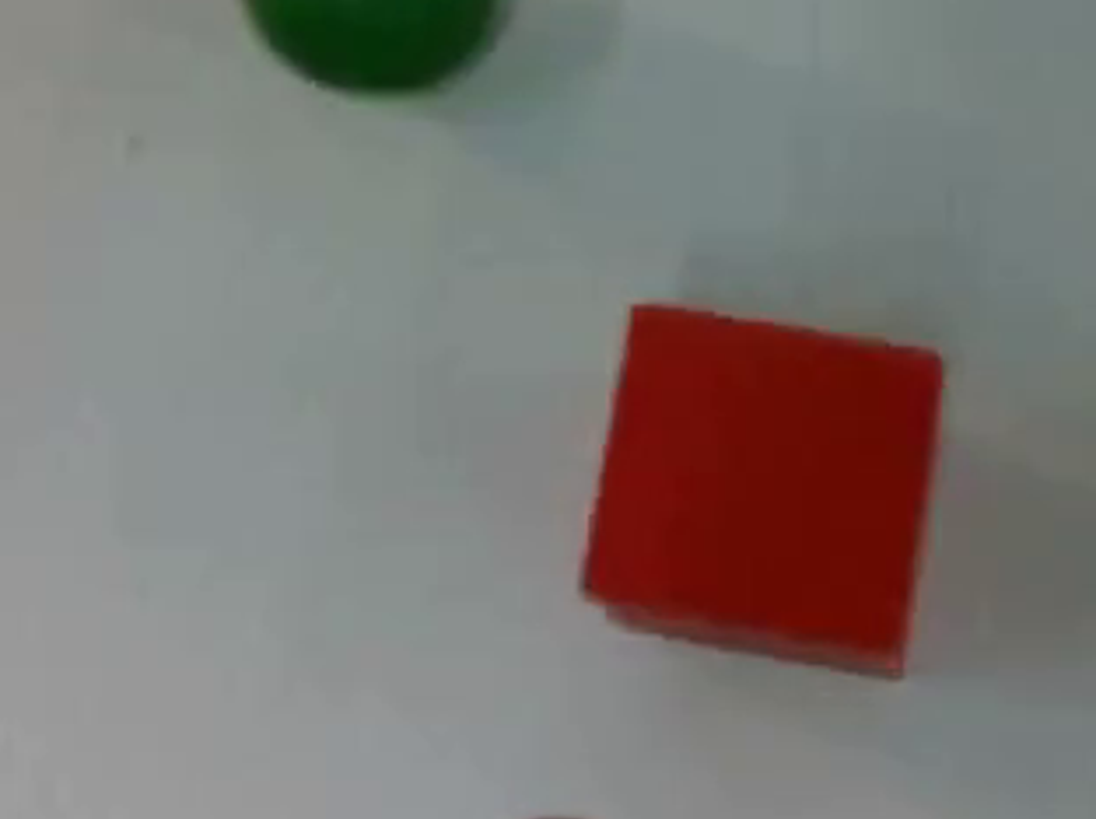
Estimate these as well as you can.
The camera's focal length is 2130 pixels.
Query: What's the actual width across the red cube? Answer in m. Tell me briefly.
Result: Just about 0.049 metres.
